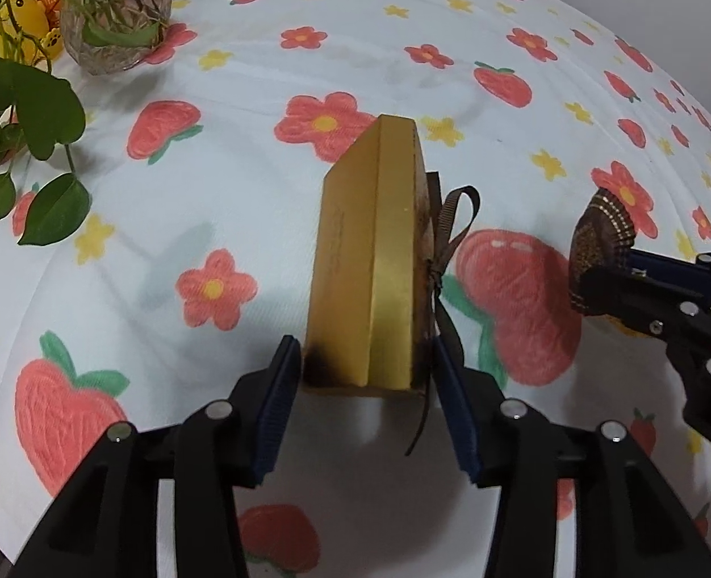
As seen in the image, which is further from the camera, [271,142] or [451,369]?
[271,142]

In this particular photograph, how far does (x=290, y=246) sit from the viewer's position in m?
0.147

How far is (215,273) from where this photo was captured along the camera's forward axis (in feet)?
0.459

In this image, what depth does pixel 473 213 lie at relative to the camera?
0.159 m

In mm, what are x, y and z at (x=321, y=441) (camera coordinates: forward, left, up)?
(123, 13, -58)

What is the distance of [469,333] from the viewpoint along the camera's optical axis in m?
0.142

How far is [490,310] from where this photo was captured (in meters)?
0.147

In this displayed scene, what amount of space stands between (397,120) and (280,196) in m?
0.066

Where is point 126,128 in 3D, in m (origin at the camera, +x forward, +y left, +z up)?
(0.162, 0.141, 0.093)

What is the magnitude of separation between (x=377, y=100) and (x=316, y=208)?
86 millimetres

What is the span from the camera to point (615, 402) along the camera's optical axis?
0.446 ft

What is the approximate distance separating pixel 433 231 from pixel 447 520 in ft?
0.391

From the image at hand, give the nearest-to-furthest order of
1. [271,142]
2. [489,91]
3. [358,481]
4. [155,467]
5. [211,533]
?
[211,533], [155,467], [358,481], [271,142], [489,91]

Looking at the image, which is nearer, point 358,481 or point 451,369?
point 451,369

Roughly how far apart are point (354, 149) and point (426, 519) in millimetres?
151

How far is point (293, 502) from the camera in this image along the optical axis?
11.3cm

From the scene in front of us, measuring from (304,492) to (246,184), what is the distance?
0.137 meters

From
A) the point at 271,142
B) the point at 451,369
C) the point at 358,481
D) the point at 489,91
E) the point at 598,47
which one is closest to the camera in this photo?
the point at 451,369

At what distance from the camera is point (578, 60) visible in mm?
247

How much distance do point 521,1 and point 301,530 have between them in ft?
1.754

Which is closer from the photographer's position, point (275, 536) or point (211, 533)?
point (211, 533)

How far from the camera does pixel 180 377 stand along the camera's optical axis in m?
0.124

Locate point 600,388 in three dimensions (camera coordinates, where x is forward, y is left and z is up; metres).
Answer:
(0.138, -0.122, -0.053)
